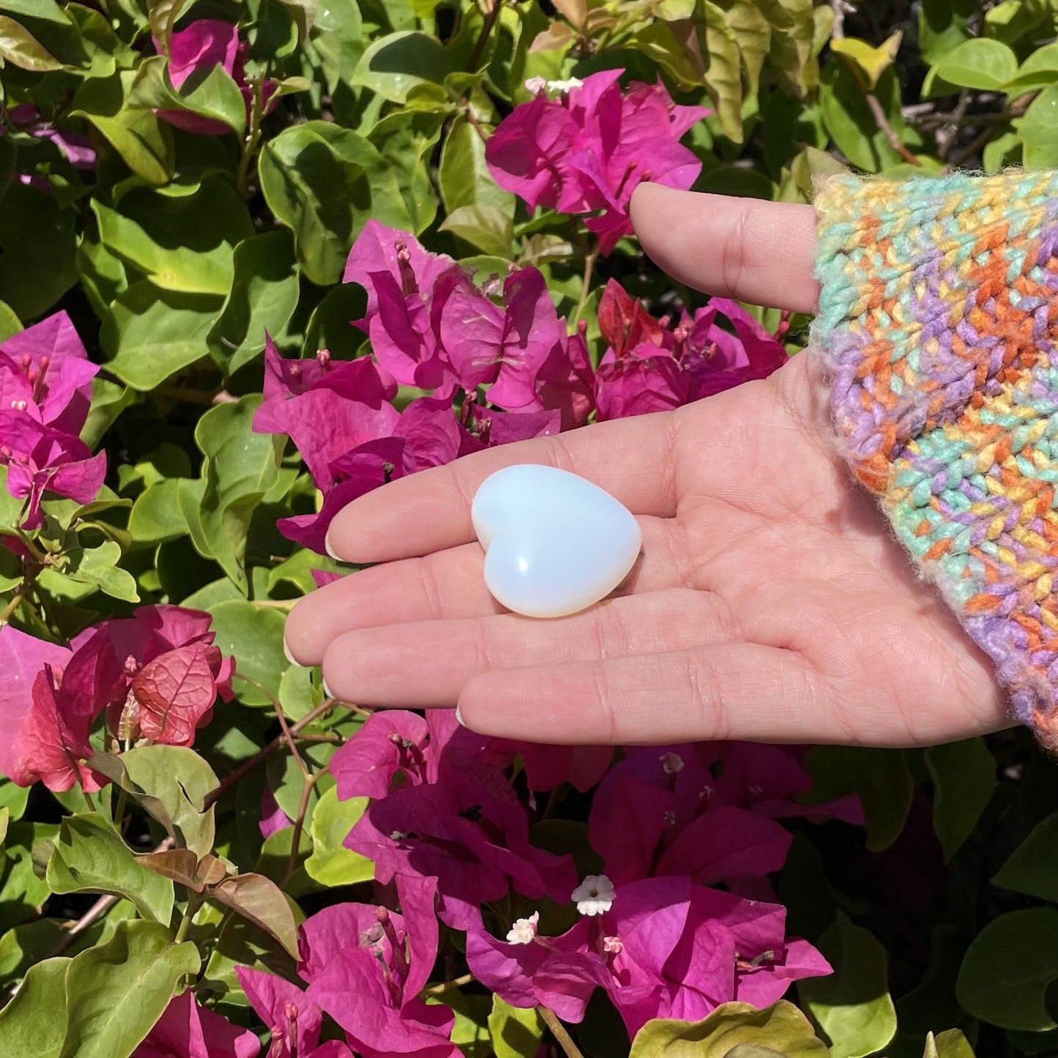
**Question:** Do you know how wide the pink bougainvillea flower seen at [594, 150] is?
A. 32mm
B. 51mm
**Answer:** B

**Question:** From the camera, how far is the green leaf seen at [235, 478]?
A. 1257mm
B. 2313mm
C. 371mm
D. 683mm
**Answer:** C

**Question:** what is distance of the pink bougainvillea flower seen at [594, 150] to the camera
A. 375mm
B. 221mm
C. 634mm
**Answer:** A

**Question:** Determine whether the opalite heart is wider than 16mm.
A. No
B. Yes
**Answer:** B

